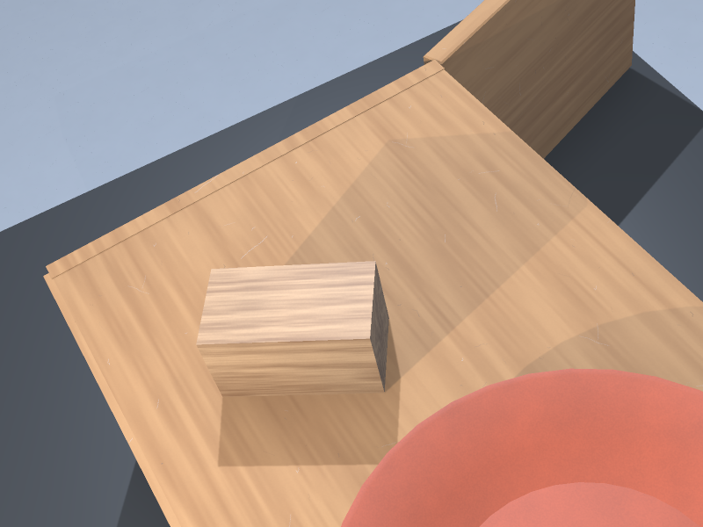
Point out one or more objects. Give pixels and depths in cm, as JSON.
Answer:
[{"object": "block", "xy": [295, 329], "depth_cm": 44.0}]

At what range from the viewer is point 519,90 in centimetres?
68.9

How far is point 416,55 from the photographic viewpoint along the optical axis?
0.869m

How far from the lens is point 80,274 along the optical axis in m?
0.542

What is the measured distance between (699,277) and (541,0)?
0.693 feet

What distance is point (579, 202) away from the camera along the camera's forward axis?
515 mm

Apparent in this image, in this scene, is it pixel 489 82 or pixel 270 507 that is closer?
pixel 270 507

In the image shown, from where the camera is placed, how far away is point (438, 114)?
22.55 inches

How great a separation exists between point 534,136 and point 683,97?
13.8 centimetres

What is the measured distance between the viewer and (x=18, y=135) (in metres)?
2.207

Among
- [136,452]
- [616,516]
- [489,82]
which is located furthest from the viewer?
[489,82]

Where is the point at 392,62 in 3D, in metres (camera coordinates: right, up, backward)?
(0.035, 0.171, -0.868)

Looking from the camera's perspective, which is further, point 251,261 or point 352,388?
point 251,261

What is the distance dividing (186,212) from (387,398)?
0.168 meters

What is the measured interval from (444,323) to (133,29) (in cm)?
205.9

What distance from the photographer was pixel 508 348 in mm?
468

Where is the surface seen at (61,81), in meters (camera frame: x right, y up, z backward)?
(-0.657, 0.413, -2.302)

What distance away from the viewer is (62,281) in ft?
1.774
